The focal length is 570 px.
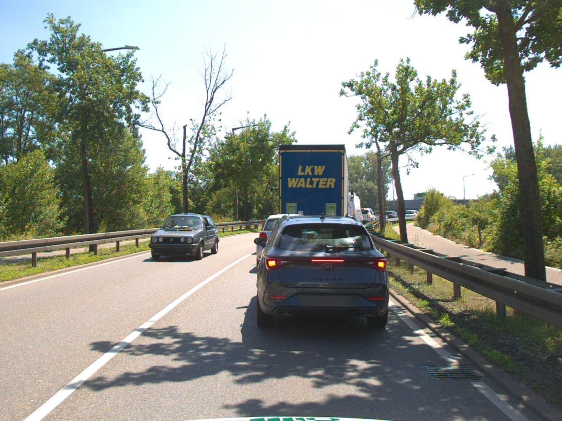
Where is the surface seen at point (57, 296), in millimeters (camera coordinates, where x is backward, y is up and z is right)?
(-9922, -1453, -3959)

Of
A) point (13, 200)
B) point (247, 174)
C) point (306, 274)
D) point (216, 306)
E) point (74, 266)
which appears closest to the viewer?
point (306, 274)

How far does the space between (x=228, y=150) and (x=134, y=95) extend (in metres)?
20.6

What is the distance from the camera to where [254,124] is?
42310 millimetres

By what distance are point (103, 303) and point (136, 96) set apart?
1282 cm

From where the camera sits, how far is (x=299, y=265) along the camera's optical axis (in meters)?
6.74

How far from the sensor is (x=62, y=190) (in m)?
32.4

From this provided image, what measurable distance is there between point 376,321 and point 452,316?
103 centimetres

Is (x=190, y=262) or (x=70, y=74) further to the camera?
(x=70, y=74)

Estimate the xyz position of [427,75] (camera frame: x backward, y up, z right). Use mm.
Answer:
(-17275, 3886, 4426)

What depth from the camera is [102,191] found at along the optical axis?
34020 mm

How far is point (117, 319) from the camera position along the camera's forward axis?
800 cm

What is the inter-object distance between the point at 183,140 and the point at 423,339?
87.3ft

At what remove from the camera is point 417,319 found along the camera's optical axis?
820cm

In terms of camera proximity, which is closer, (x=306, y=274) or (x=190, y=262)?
(x=306, y=274)

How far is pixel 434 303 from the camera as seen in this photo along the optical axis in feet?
29.0

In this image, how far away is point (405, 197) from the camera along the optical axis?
18976mm

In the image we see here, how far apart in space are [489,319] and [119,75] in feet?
48.5

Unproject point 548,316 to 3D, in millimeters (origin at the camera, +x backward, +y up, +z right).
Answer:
(-5334, -935, 2477)

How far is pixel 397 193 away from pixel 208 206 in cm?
4275

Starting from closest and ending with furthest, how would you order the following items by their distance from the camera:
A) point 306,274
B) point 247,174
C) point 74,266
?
point 306,274 < point 74,266 < point 247,174

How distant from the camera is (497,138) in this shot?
721 inches

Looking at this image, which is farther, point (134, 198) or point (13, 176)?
point (134, 198)
